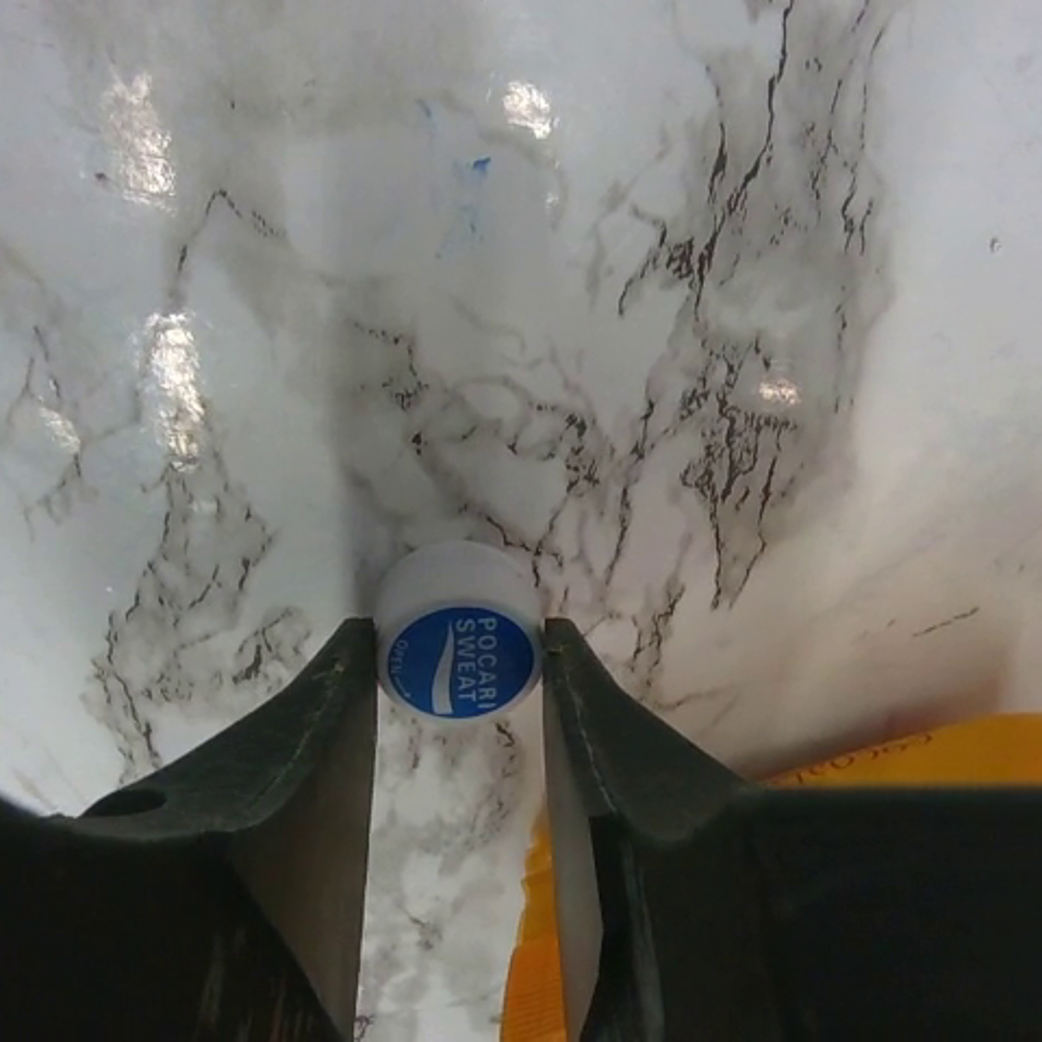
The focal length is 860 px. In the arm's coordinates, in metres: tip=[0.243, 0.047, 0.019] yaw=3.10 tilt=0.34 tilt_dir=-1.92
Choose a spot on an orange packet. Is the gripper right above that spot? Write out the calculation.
Orange packet: at (1012, 752)
Where the gripper would land: (461, 638)
Gap right in the image ≈ 0.094 m
Gap up in the image ≈ -0.017 m
Image right, in the arm's axes = (cos(yaw), sin(yaw)) = (cos(3.10), sin(3.10)) = (-0.999, 0.042)
Image up, in the arm's axes = (-sin(yaw), cos(yaw)) = (-0.042, -0.999)
Move = gap right * image right + gap up * image up = 0.094 * (-0.999, 0.042) + (-0.017) * (-0.042, -0.999) = (-0.093, 0.021) m
New position = tip + move = (0.243, 0.047) + (-0.093, 0.021) = (0.150, 0.068) m
Distance to move = sqrt((-0.093)^2 + 0.021^2) = 0.095 m
Lined up (within 0.02 m)? 0.095 >= 0.02, so no
